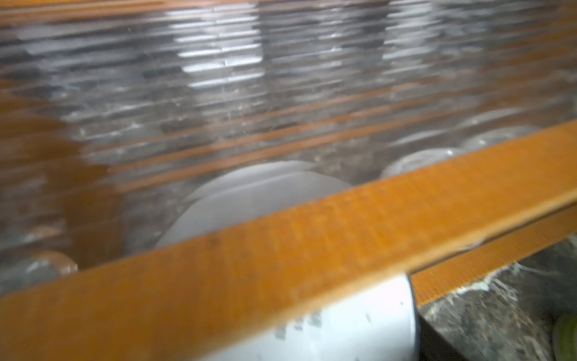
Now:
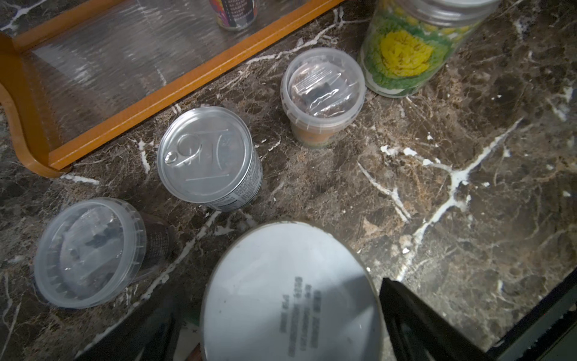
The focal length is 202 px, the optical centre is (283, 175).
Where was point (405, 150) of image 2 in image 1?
out of view
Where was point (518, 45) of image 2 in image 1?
out of view
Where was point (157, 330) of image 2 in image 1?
on the gripper
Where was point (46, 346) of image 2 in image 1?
out of view
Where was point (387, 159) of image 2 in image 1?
out of view
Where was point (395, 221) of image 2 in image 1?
out of view
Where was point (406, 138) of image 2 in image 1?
out of view
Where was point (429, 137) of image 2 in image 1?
out of view
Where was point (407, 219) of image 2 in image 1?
out of view
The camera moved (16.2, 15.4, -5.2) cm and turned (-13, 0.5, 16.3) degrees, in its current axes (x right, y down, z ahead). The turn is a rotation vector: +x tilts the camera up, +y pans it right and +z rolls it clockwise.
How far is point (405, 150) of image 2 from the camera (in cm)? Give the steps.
Same point in image 1: out of view, so can't triangulate
Depth by eye ≈ 21.4 cm
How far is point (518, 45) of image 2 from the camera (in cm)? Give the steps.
Same point in image 1: out of view, so can't triangulate
Depth by eye ≈ 23.9 cm
